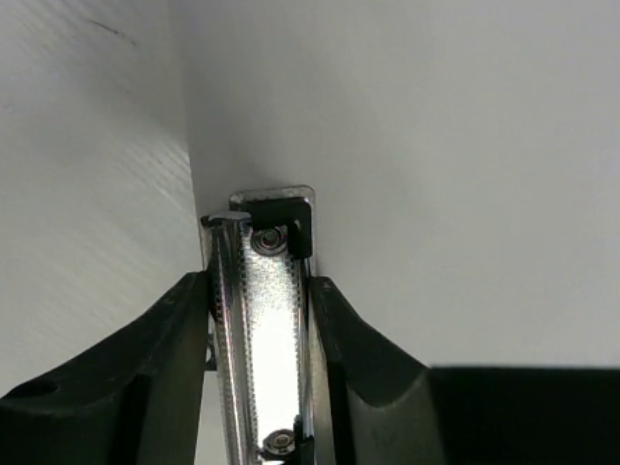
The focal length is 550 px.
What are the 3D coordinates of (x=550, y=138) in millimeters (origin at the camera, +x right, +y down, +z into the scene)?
(81, -32, 188)

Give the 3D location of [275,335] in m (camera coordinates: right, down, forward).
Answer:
(-0.010, 0.030, 0.161)

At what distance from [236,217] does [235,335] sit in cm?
3.5

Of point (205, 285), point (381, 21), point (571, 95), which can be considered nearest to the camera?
point (205, 285)

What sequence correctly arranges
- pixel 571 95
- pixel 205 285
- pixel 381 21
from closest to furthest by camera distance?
pixel 205 285
pixel 381 21
pixel 571 95

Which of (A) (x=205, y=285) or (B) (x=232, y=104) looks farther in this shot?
(B) (x=232, y=104)

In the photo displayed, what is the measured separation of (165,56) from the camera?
0.517 ft

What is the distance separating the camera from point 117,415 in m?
0.064

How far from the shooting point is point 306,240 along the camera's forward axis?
156mm

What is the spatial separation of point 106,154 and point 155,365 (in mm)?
109

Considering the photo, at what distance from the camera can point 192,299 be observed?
118 millimetres

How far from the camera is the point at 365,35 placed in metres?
0.161

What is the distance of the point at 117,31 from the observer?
0.151 metres

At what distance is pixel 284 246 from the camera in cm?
15.4

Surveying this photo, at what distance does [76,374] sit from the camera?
0.251 feet

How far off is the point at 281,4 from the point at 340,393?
11.9 cm

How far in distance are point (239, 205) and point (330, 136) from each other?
0.129ft

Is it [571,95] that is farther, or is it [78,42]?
[571,95]

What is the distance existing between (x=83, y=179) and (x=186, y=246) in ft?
0.142

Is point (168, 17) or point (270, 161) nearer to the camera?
point (168, 17)

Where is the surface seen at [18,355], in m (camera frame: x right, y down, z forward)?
(-0.118, 0.050, 0.215)

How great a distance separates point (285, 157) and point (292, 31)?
0.038 m

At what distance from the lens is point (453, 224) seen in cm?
19.8
